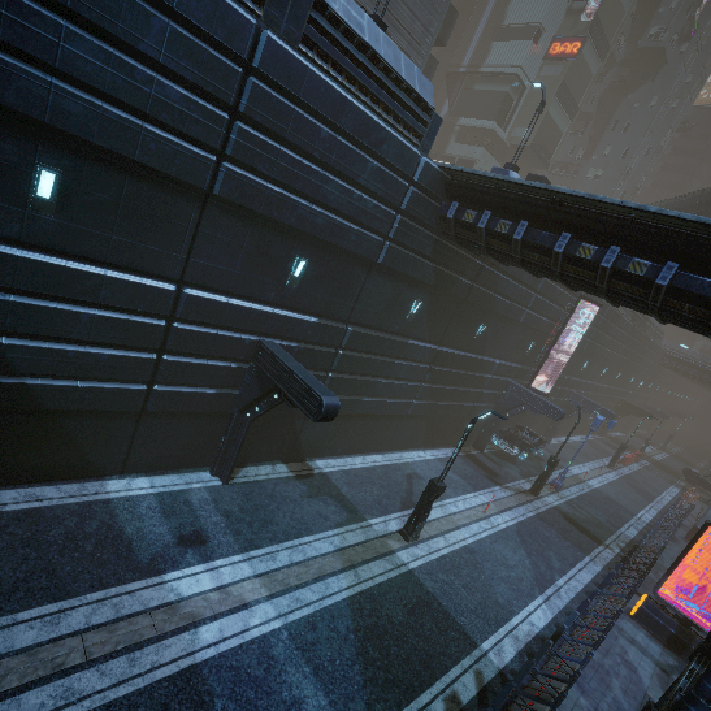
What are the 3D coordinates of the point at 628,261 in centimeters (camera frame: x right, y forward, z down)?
(689, 1056, -234)

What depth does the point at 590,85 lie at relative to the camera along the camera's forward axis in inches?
1774

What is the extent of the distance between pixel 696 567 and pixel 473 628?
786 inches

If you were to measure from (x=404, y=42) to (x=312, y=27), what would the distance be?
55.1 feet

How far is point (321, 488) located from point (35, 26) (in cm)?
1404

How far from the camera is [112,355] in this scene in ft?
33.2

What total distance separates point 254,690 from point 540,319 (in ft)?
73.2

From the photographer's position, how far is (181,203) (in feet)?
32.0

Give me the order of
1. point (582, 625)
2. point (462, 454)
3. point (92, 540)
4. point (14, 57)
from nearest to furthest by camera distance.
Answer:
1. point (14, 57)
2. point (92, 540)
3. point (582, 625)
4. point (462, 454)

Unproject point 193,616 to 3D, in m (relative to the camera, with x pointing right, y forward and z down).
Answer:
(-3.56, 8.97, 5.75)

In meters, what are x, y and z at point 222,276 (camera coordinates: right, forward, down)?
(-3.54, 11.19, -2.10)

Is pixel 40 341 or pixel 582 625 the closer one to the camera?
pixel 40 341

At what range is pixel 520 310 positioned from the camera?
72.7 ft

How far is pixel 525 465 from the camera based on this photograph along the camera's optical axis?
27501mm

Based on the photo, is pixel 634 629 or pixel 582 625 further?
pixel 634 629

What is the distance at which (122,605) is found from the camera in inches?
340

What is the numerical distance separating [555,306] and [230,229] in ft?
67.6

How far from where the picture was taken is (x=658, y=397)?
6551 centimetres

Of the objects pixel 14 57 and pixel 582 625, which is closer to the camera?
pixel 14 57

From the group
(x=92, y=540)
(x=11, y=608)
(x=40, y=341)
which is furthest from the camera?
(x=92, y=540)

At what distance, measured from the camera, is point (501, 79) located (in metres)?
43.3

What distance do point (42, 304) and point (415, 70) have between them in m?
12.0

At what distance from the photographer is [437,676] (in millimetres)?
10080
